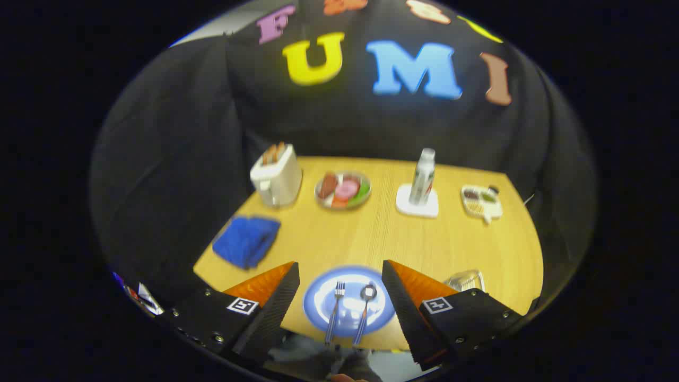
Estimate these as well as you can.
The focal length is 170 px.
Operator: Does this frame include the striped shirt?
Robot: no
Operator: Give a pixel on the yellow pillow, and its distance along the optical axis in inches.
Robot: I'd need a view that shows the yellow pillow, and this one doesn't.
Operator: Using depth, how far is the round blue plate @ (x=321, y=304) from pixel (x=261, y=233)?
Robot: approximately 11.5in
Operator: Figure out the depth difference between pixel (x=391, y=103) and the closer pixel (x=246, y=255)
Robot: approximately 7.2in
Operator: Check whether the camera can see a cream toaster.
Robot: yes
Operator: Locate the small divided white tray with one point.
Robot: (x=481, y=202)
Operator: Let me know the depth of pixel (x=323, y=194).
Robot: approximately 25.1in
